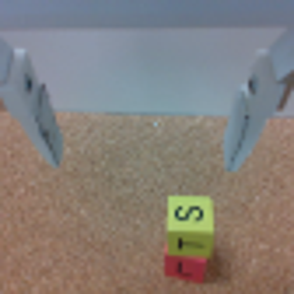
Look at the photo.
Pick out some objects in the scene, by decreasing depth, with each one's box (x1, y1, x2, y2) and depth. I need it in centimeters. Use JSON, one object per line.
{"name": "red letter cube", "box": [164, 245, 206, 284], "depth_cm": 30.7}
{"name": "yellow-green letter cube", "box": [168, 196, 214, 259], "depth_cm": 27.9}

